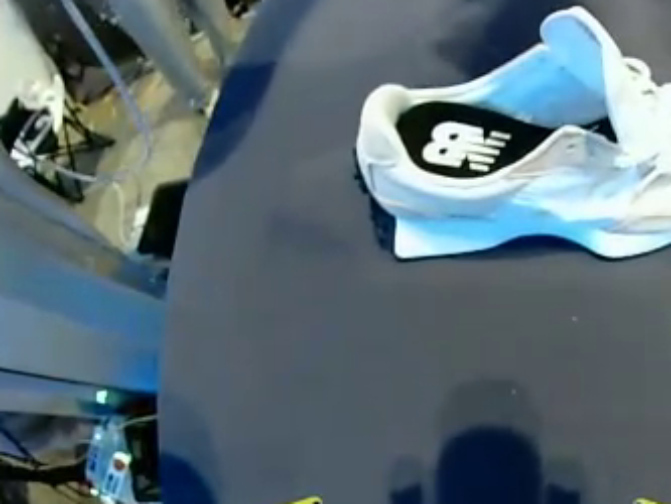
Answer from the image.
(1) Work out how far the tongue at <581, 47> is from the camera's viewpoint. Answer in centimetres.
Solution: about 18.7 cm
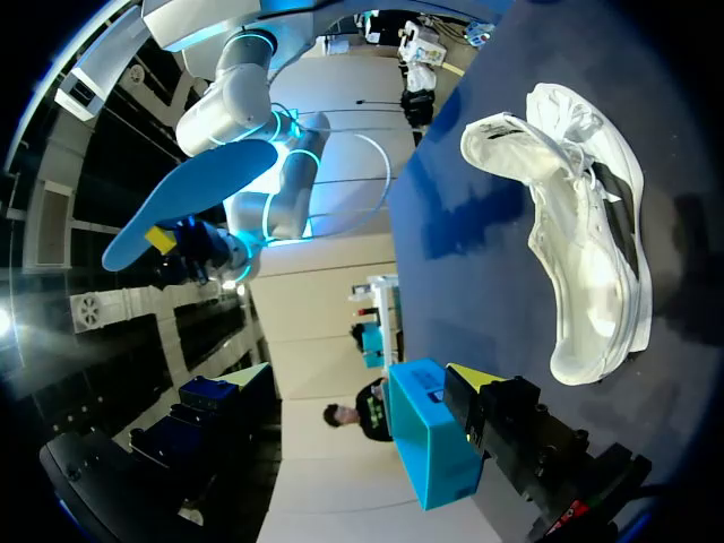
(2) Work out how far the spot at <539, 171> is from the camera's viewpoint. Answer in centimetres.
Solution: about 13.8 cm
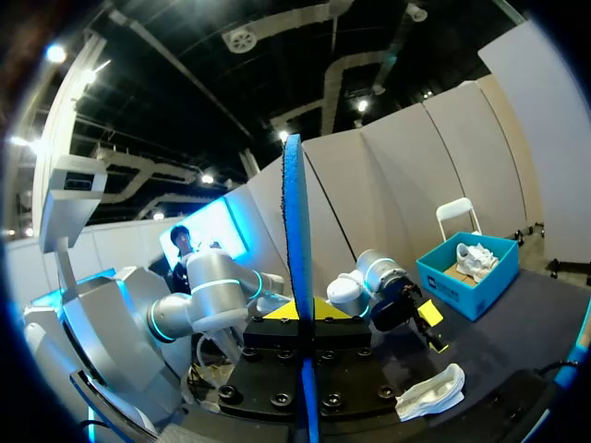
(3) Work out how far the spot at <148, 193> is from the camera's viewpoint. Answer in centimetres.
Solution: about 365.7 cm
